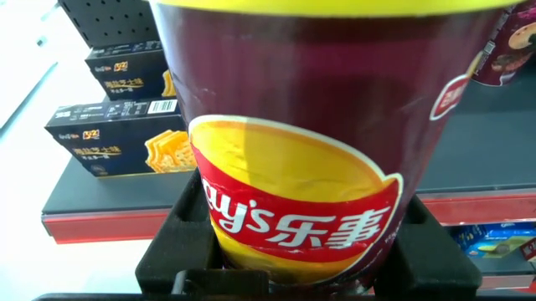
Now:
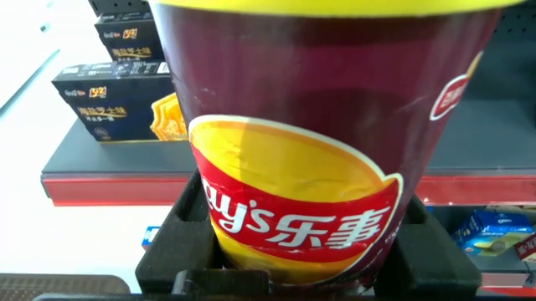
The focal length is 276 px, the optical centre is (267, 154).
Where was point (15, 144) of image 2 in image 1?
[19, 160]
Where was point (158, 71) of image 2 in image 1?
[149, 111]
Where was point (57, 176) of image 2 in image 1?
[57, 215]
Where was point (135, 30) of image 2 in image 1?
[125, 63]
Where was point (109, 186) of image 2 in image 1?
[108, 223]
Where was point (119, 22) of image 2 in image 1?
[109, 56]
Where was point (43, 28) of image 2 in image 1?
[39, 43]
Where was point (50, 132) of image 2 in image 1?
[53, 147]
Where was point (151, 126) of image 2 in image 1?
[146, 161]
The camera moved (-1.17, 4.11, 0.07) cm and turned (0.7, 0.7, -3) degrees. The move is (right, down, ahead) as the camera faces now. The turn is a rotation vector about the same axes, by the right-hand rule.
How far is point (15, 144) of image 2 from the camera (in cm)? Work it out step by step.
Match in image 1: (19, 160)
Lens distortion: small
Corrected for the turn = (19, 160) rotated by (-0.7, -0.7, 3) degrees = (13, 150)
Shift in y = 150 - 144 = 6 px, too small to triangulate
Estimated depth: about 155.1 cm
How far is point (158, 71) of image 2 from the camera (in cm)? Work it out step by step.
Match in image 1: (149, 111)
Lens distortion: small
Corrected for the turn = (149, 111) rotated by (-0.7, -0.7, 3) degrees = (148, 108)
Shift in y = 108 - 71 = 37 px
Pixels from centre = 108 - 154 = -46 px
Depth = (focal length * move down - pixels from centre * move ahead) / shift = (276 * 4.11 - (-46) * 0.07) / 37 = (1134.36 - (-3.22)) / 37 = 1137.58 / 37 = 30.7 cm
